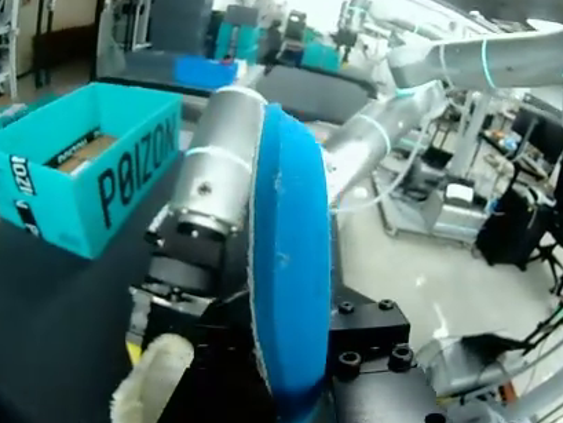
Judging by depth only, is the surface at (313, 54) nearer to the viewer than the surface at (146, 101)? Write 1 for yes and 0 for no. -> 0
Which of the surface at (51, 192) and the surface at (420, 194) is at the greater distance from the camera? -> surface at (420, 194)
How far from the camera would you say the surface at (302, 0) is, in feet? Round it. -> 12
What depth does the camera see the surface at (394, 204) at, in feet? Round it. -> 7
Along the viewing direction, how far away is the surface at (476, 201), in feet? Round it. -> 6
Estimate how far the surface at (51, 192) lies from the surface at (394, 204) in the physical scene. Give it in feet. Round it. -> 7
